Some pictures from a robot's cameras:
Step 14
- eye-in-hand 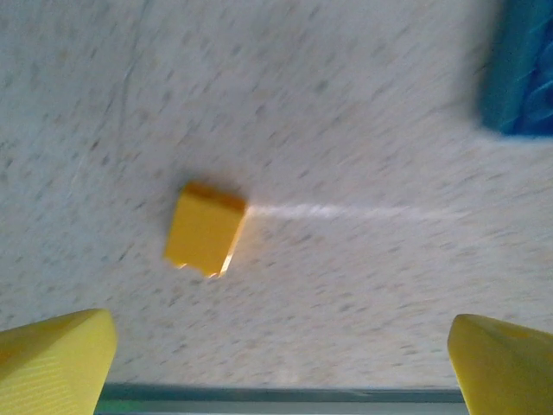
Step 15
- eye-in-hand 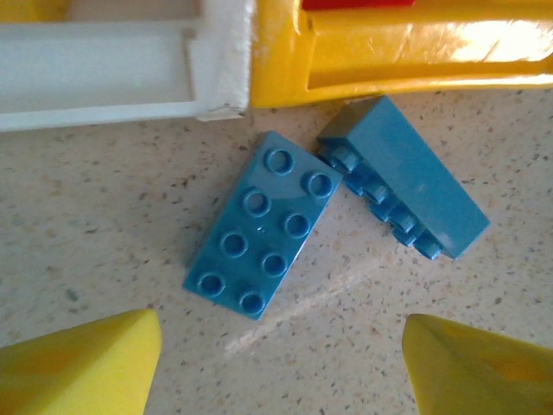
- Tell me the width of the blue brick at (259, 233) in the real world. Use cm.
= 3.1
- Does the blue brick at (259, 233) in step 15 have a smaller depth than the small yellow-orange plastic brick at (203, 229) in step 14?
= Yep
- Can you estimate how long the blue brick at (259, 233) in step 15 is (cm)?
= 6.2
